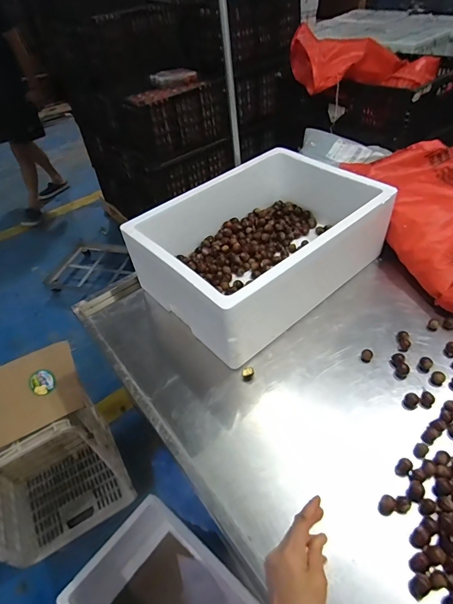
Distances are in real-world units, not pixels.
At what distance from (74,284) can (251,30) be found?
161.2 centimetres

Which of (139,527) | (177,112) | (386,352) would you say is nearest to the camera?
(386,352)

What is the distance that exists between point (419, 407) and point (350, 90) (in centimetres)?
109.1

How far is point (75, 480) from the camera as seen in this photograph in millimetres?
1427

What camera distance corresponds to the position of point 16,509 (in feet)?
4.46

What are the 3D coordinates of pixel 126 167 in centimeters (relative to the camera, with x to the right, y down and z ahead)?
(-55.6, -74.6, 204.7)

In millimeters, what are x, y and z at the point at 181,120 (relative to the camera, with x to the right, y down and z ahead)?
(-207, -836, 1704)

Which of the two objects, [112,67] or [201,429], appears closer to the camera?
[201,429]

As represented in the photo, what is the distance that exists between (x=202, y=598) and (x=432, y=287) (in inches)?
44.30

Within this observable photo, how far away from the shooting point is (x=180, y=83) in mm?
1750

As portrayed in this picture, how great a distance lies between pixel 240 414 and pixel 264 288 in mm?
235

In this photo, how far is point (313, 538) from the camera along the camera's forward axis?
0.45 meters

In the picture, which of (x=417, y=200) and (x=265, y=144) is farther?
(x=265, y=144)

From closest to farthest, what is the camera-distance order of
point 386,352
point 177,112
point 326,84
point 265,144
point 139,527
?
1. point 386,352
2. point 326,84
3. point 139,527
4. point 177,112
5. point 265,144

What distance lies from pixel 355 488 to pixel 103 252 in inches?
84.99

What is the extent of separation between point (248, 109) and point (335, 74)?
2.648 ft

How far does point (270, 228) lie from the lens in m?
0.98

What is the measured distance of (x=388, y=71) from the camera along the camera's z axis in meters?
1.18

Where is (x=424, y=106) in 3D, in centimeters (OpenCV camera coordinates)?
(63.4, -62.6, 118.6)

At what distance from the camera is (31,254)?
8.368 ft

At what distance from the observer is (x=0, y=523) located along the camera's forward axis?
3.948 feet

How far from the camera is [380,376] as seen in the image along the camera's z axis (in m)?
0.71
